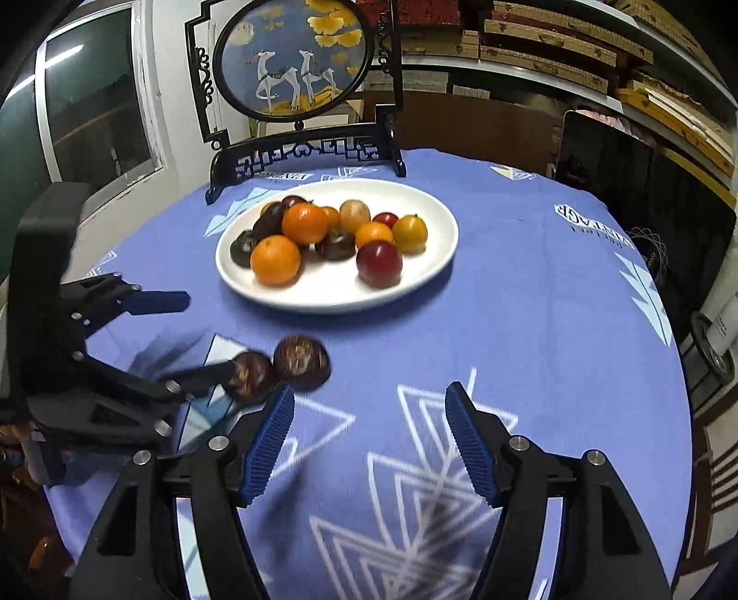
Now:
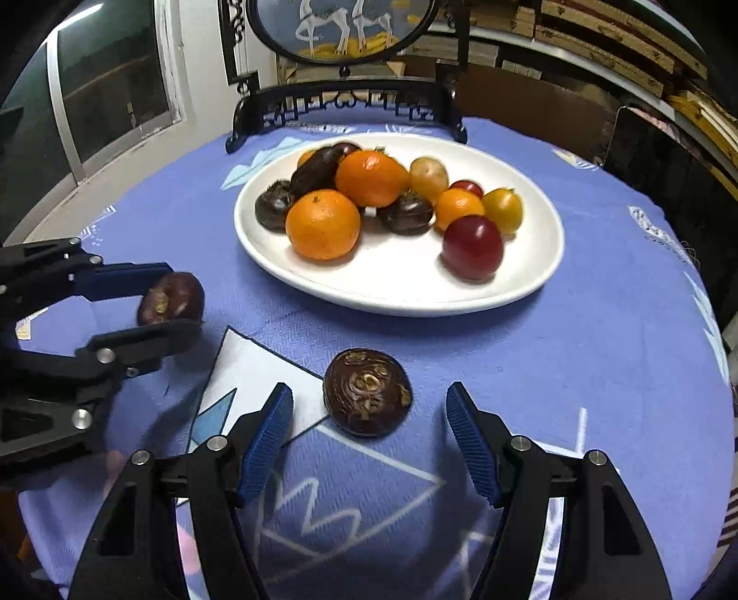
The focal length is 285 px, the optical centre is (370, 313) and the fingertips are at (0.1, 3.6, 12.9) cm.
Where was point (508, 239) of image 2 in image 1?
[419, 253]
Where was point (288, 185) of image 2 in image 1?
[251, 233]
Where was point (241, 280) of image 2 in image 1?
[223, 301]
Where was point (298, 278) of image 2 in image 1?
[259, 296]
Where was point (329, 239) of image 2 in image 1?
[279, 270]
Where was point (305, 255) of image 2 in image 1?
[265, 282]
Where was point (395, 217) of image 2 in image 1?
[326, 249]
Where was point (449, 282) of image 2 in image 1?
[362, 290]
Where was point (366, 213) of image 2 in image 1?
[309, 248]
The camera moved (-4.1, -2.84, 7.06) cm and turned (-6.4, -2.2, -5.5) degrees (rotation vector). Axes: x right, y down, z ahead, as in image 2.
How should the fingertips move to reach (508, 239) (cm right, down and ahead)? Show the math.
Match in image 1: (419, 253)
Lens distortion: too large to triangulate
Depth by eye ≈ 19.8 cm
Right of the camera ≈ 10.7 cm
Down from the camera ≈ -5.8 cm
From the fingertips = (right, down, depth) - fingertips = (10.7, -5.8, 19.8) - (0.1, 3.6, 12.9) = (10.6, -9.4, 6.9) cm
If I closed now, would that point be between the fingertips? no
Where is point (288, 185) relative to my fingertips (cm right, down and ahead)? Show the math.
Match in image 1: (251, 233)
Lens distortion: too large to triangulate
Depth by eye ≈ 18.5 cm
Right of the camera ≈ -5.9 cm
Down from the camera ≈ -9.3 cm
From the fingertips = (right, down, depth) - fingertips = (-5.9, -9.3, 18.5) - (0.1, 3.6, 12.9) = (-6.0, -12.9, 5.6) cm
If I closed now, would that point be between the fingertips? no
